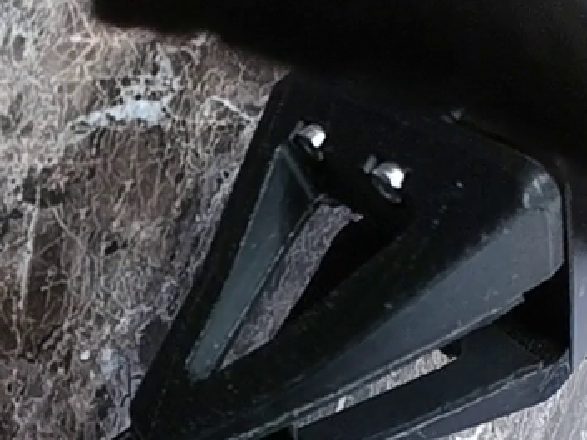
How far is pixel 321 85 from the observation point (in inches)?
4.31

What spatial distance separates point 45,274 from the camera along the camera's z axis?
159mm

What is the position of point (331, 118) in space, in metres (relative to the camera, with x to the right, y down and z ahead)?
(0.007, -0.019, 0.104)

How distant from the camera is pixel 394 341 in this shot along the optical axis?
0.083 m

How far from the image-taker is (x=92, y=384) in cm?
16.9

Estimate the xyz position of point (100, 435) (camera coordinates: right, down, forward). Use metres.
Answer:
(-0.064, 0.070, 0.171)

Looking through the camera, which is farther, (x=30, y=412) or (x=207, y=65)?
(x=207, y=65)

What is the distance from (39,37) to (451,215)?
13.5 cm

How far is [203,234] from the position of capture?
19.7cm

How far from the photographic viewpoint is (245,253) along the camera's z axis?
10.6cm

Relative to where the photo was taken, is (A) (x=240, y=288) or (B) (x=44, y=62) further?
(B) (x=44, y=62)

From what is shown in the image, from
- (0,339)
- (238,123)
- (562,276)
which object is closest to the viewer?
(562,276)

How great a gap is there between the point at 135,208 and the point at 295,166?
0.281 ft

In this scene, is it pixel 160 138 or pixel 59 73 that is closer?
pixel 59 73

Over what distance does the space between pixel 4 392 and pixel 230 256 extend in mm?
97

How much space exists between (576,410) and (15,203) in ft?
1.649

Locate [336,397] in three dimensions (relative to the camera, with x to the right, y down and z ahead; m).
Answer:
(0.007, 0.028, 0.088)

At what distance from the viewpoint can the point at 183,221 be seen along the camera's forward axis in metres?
0.191

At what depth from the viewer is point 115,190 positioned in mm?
174

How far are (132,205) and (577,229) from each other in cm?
13.5

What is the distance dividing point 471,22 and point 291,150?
0.042 metres

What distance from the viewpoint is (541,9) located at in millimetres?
75

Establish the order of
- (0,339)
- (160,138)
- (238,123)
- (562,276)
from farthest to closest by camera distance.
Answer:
1. (238,123)
2. (160,138)
3. (0,339)
4. (562,276)
